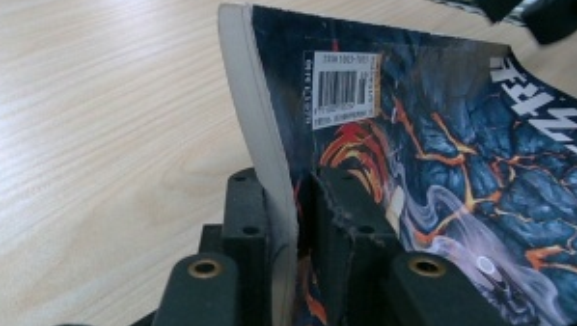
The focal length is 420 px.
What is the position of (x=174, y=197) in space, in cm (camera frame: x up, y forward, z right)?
(-1.6, 18.7, -5.2)

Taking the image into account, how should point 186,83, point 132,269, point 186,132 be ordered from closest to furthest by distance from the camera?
point 132,269 → point 186,132 → point 186,83

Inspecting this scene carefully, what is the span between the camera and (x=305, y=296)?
0.303 ft

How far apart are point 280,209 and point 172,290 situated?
33mm

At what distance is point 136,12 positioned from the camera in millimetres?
317

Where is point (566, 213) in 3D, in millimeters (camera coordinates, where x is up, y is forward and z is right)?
(-22, 190, 120)

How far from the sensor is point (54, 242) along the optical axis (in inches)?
6.43

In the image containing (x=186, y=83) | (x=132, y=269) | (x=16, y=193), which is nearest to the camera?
(x=132, y=269)

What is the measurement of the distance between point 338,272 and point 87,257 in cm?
12.3

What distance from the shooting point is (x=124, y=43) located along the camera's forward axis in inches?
11.04

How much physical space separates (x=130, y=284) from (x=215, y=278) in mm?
106

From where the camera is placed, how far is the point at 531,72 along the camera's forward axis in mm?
309

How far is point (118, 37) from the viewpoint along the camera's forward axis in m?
0.285

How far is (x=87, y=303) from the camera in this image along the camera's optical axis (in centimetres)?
14.6

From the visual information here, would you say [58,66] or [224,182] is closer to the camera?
[224,182]

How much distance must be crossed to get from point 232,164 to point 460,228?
0.347ft

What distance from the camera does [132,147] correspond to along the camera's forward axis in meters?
0.208

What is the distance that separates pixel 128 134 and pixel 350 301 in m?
0.174

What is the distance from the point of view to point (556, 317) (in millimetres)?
147

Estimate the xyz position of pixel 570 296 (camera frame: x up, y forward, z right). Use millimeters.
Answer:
(-48, 156, 101)

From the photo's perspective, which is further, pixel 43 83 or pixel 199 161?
pixel 43 83
